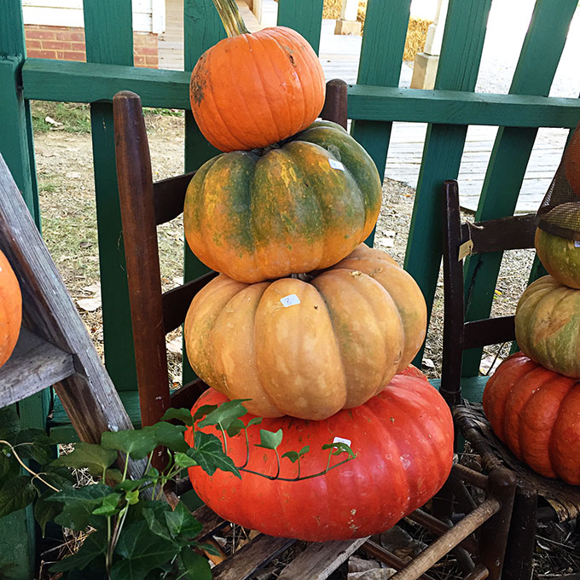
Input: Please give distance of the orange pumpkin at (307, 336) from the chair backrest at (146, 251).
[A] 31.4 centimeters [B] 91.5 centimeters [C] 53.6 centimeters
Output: [A]
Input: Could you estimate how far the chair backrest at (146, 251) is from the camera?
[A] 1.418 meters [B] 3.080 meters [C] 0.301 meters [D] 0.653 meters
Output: [A]
